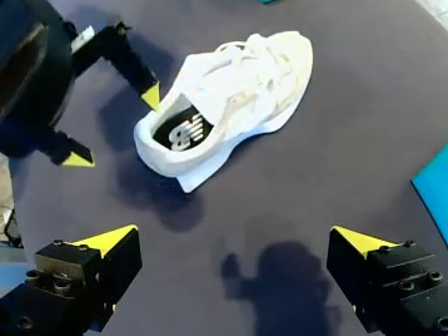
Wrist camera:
Compute the norm of the vector from the insole near (185, 128) to the white shoe near (235, 93). I need it in mm. Tell me briefly.
=> distance from the insole near (185, 128) to the white shoe near (235, 93) is roughly 84 mm
The white shoe near (235, 93): how wide in mm? Tell me briefly.
=> The real-world width of the white shoe near (235, 93) is close to 123 mm.
